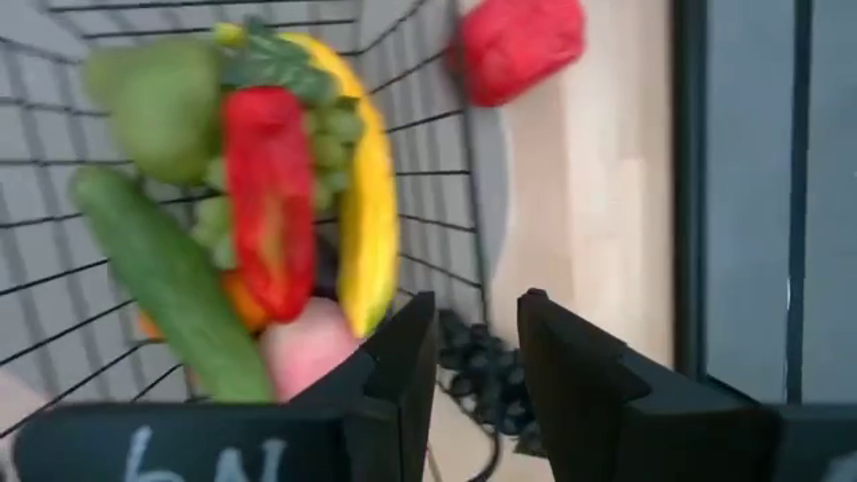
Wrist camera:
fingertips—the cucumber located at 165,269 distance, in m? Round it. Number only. 0.17
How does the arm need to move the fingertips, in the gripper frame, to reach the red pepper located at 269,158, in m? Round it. 0.08 left, 0.02 up and 0.08 forward
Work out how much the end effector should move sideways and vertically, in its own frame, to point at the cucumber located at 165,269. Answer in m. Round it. 0.14 left and 0.03 down
